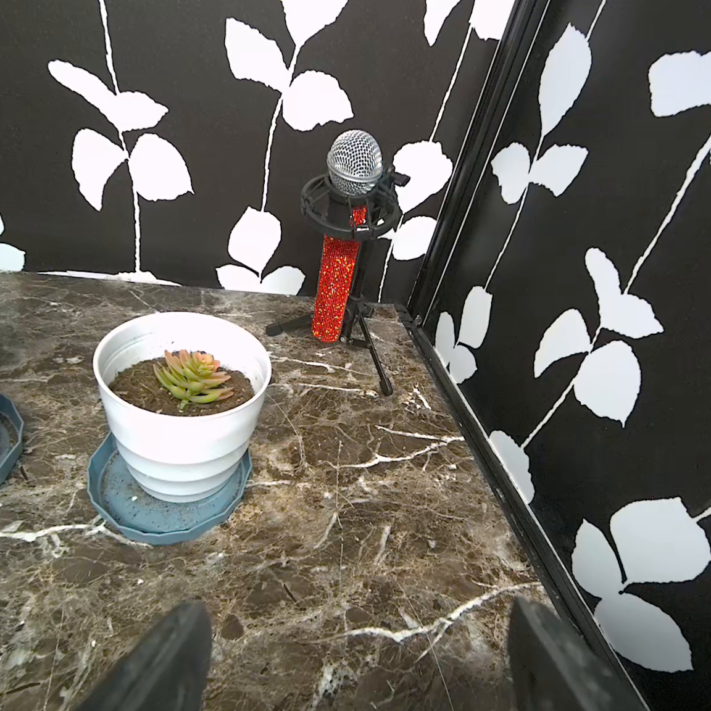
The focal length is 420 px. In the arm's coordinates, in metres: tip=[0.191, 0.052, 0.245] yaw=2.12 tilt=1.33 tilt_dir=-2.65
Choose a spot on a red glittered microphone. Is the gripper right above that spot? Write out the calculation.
Red glittered microphone: at (334, 281)
Going straight down, the gripper lands: below the picture
Offset right in the picture ≈ 0.004 m
Offset up in the picture ≈ 0.389 m
Picture right, in the arm's axes = (cos(yaw), sin(yaw)) = (cos(2.12), sin(2.12)) = (-0.522, 0.853)
Picture up, in the arm's axes = (-sin(yaw), cos(yaw)) = (-0.853, -0.522)
Move = offset right × picture right + offset up × picture up = 0.004 × (-0.522, 0.853) + 0.389 × (-0.853, -0.522) = (-0.334, -0.200) m
New position = tip + move = (0.191, 0.052) + (-0.334, -0.200) = (-0.143, -0.148) m
Length of the move = √((-0.334)² + (-0.200)²) = 0.389 m
Lined up (within 0.02 m)? 0.389 ≥ 0.02, so no
